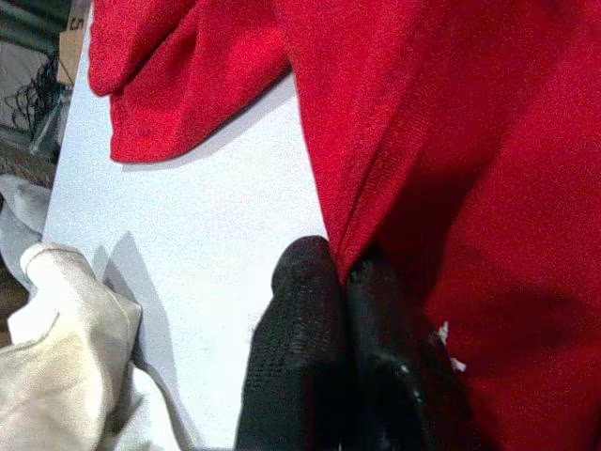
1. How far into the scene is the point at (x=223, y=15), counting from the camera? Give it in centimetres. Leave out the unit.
17.4
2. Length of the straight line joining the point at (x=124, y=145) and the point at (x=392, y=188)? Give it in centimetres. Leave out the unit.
28.1
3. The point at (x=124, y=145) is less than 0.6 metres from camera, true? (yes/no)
yes
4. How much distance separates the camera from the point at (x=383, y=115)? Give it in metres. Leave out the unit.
0.070
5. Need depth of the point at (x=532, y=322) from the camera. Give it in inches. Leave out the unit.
3.4
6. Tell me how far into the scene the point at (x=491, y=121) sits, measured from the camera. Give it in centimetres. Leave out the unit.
8.7
